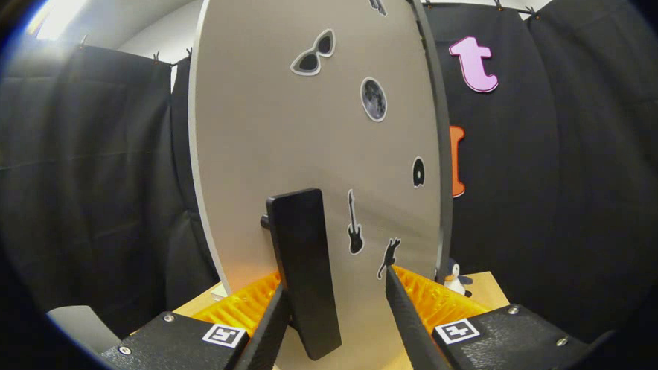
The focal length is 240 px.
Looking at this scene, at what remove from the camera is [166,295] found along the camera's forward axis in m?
0.952

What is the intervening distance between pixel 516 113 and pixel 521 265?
814 mm

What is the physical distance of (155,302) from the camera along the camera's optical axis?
882mm

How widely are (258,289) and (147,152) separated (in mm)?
1208

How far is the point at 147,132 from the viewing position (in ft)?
3.084

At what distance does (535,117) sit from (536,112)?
2.9cm

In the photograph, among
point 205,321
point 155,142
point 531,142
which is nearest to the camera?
point 205,321

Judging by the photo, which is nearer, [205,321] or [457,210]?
[205,321]

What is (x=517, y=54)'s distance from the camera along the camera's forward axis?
694mm

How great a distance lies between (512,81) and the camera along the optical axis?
742 millimetres

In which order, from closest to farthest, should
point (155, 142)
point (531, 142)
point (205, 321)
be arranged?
point (205, 321), point (531, 142), point (155, 142)

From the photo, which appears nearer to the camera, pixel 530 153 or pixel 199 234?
pixel 530 153

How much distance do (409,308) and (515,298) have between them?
1.362 m

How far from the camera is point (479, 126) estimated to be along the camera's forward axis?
84.1 cm

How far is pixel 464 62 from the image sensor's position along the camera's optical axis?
80.0cm

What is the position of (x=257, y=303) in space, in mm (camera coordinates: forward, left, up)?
(108, 37, -70)

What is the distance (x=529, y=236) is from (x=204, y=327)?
1.236 metres

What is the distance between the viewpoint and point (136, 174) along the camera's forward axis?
2.940ft

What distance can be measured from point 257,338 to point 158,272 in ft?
4.259

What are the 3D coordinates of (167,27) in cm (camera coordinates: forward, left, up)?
(110.3, 122.2, 129.2)

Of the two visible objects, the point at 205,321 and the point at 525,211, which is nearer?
the point at 205,321

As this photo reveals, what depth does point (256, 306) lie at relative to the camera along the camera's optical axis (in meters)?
0.105

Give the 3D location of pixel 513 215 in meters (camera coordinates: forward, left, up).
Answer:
(0.840, -0.802, -0.170)
